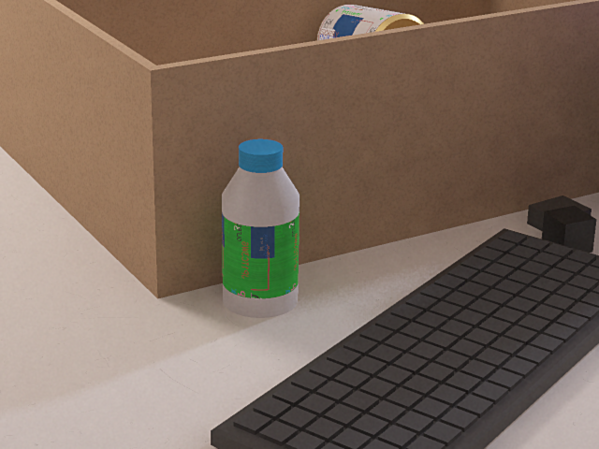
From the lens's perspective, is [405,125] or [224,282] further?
[405,125]

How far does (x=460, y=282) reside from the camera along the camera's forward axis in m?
0.963

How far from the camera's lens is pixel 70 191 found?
3.574 feet

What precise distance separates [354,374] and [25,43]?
17.53 inches

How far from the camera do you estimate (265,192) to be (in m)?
0.914

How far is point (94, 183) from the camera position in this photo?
3.400 feet

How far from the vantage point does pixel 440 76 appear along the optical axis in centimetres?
102.5

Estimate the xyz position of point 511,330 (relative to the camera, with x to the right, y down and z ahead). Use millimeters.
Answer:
(140, 70, 899)

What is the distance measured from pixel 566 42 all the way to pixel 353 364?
1.194ft

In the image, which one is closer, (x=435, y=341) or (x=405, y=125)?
(x=435, y=341)

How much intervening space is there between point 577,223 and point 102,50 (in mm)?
378

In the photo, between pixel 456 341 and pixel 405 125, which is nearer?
pixel 456 341

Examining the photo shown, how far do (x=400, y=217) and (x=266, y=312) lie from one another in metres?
0.165

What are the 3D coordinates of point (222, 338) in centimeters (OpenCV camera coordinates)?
(-5.2, 7.7, 91.9)

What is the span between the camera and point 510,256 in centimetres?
100.2

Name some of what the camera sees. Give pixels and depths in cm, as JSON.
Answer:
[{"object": "keyboard", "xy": [439, 357], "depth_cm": 86.5}, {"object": "bottle", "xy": [260, 234], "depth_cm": 91.9}]

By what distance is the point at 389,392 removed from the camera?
82.9 cm

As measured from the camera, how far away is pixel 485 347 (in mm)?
883
